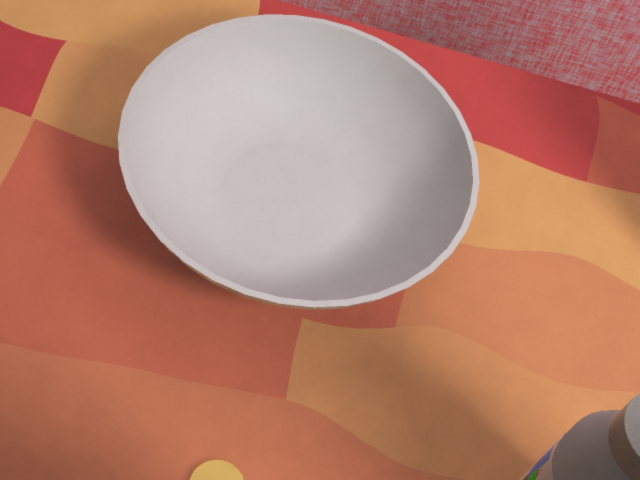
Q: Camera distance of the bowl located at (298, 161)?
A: About 50.2 cm.
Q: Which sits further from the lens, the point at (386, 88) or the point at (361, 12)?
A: The point at (361, 12).
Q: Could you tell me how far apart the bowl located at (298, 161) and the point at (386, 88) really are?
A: About 5.8 cm.
